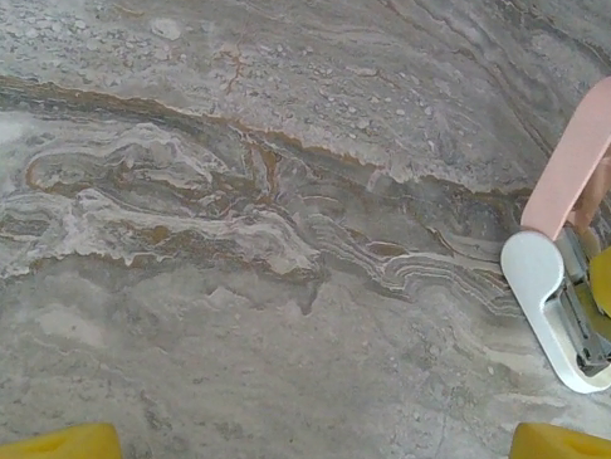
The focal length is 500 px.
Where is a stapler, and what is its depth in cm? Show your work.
Position in the image: (546, 258)
Endpoints: (555, 373), (591, 90)
Apparent size = √((591 - 555)² + (373 - 90)²) = 285 px
Physical size ≈ 10.2 cm
Distance = focal length · physical size / apparent size = 500 · 10.2 / 285 = 17.9 cm
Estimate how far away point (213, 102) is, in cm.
17.6
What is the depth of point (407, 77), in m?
0.223
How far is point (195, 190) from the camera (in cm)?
16.0
